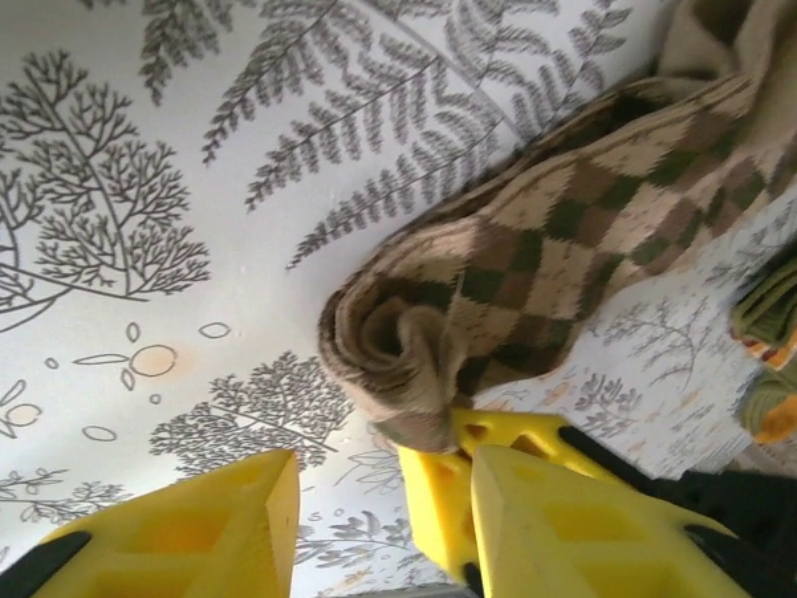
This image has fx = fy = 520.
Q1. I'd like the distance from the camera to the tan-and-brown argyle knitted sock at (476, 297). Measure in inches.
A1. 5.1

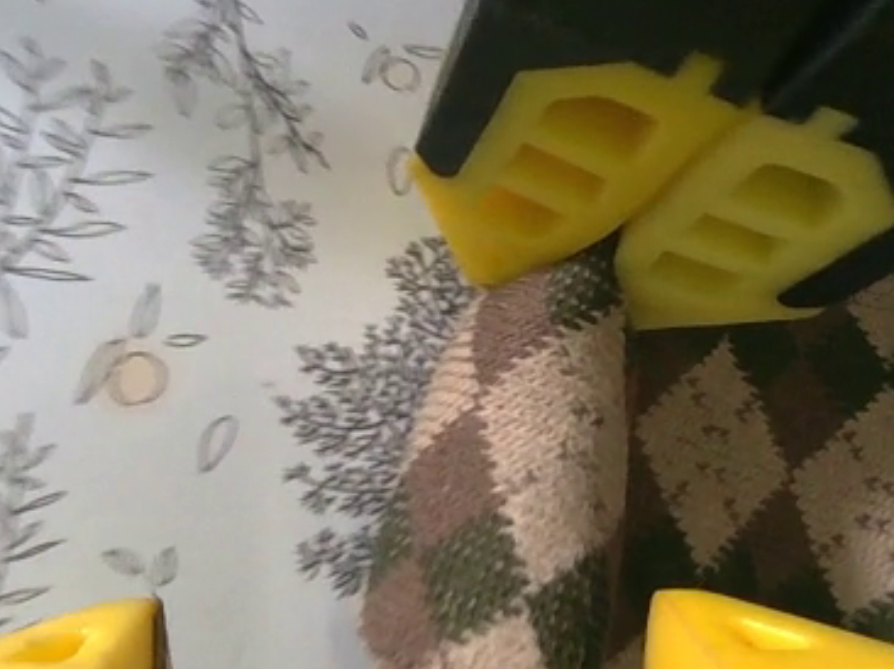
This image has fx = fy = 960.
Q2. I'd like the distance from the camera to the argyle fabric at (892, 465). Measure in inches.
A2. 5.8

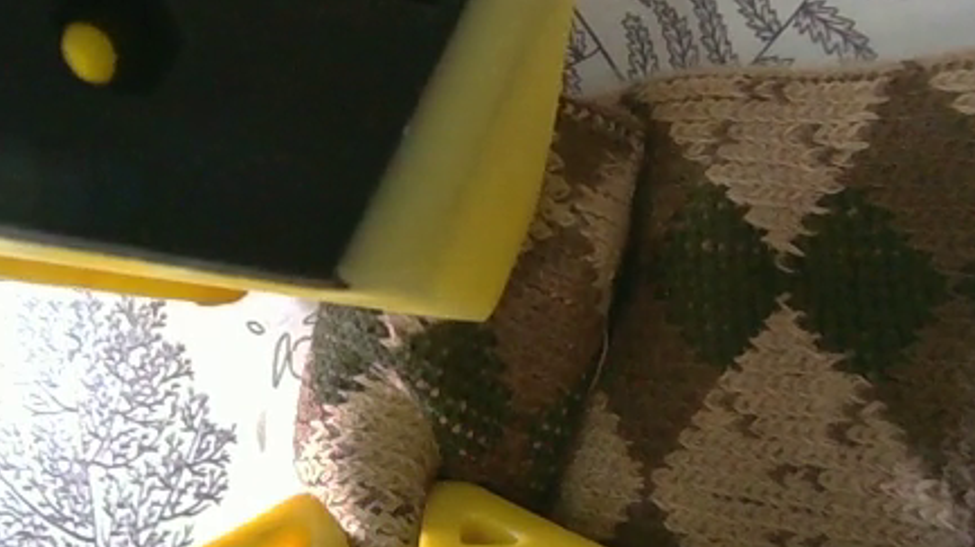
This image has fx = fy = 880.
Q3. I'd like the distance from the camera to the argyle fabric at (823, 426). Measure in inches.
A3. 3.1

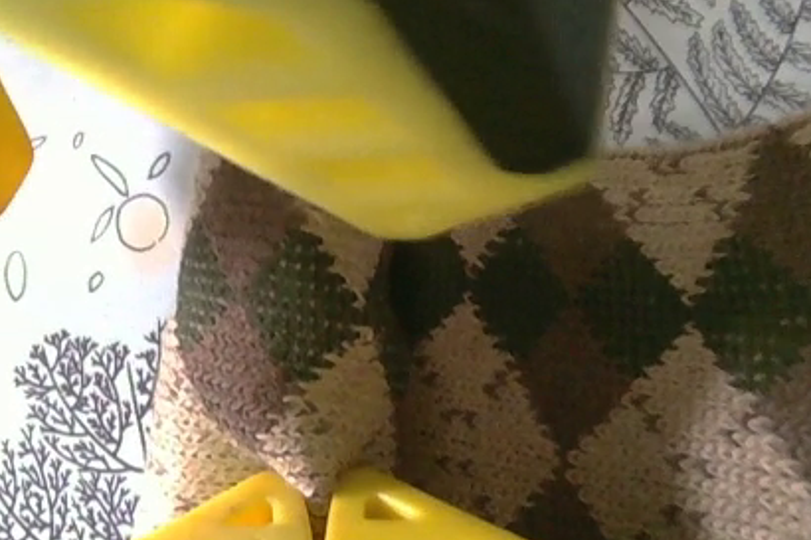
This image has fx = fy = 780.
Q4. I'd like the distance from the camera to the argyle fabric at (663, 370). Measure in inches.
A4. 3.7

